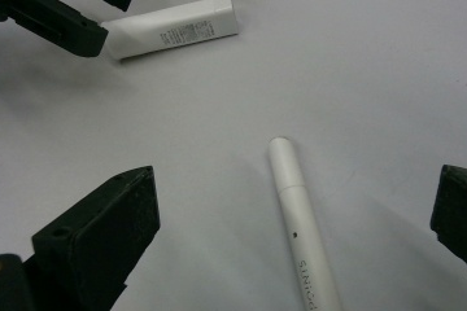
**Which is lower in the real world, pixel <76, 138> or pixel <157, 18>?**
The one that's lower is pixel <76, 138>.

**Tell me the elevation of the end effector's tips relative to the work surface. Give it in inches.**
The fingertips are 0.8 inches off the work surface.

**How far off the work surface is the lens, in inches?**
The lens's height over the work surface is 4.8 inches.

